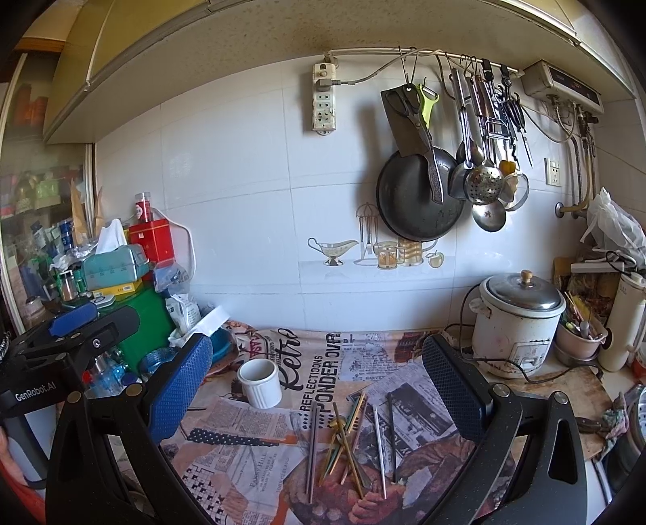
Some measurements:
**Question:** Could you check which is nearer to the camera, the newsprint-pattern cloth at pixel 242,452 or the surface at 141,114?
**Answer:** the newsprint-pattern cloth at pixel 242,452

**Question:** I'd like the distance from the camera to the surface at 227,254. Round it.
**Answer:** 71 cm

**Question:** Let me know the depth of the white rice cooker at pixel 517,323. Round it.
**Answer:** 40 cm

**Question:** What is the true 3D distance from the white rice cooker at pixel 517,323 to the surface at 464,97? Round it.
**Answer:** 53 cm

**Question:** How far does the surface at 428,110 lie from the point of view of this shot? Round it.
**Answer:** 44 cm

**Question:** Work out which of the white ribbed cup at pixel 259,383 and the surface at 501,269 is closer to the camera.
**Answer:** the white ribbed cup at pixel 259,383

